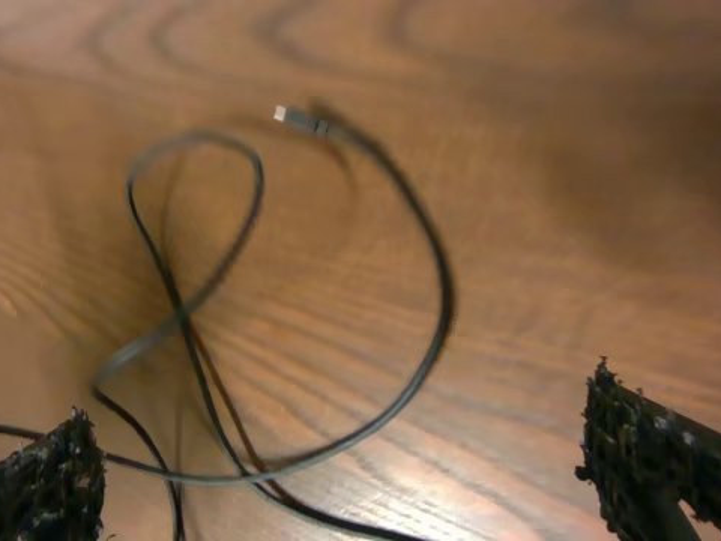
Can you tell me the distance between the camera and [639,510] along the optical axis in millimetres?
85

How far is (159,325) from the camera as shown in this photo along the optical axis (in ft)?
1.069

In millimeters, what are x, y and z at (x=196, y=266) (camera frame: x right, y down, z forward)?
(-110, -3, 318)

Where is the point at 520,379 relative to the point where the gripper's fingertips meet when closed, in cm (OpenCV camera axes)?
(7.9, 1.5, 13.2)

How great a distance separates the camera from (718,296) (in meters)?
0.200

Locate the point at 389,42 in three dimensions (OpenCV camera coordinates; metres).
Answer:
(0.016, -0.129, 0.276)

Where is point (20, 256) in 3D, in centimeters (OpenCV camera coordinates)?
(-30.2, -1.3, 40.9)

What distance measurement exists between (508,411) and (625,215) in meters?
0.099

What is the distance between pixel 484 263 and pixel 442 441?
8.7 cm

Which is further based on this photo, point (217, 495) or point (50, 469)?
point (217, 495)

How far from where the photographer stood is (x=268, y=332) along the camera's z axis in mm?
288

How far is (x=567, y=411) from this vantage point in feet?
0.712

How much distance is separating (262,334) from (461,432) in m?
0.126

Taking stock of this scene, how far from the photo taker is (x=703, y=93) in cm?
21.0

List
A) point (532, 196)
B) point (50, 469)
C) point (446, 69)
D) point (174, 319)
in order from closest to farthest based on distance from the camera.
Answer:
1. point (50, 469)
2. point (532, 196)
3. point (446, 69)
4. point (174, 319)

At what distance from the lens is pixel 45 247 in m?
0.394

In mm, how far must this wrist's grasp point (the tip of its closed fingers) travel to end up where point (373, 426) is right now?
164

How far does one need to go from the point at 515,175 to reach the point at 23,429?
0.417 metres

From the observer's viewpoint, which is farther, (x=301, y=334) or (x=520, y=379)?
(x=301, y=334)

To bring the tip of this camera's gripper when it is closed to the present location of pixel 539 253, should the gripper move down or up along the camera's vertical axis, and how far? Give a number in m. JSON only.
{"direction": "up", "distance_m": 0.042}

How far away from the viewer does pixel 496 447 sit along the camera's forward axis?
227 mm

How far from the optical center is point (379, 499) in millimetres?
247

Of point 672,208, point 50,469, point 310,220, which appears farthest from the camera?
point 310,220

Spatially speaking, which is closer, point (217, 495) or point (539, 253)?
point (539, 253)

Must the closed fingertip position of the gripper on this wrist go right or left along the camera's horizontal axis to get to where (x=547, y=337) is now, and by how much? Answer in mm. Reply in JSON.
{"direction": "right", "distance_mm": 90}

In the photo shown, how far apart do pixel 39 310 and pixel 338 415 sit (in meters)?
0.289

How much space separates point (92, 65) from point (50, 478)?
424mm
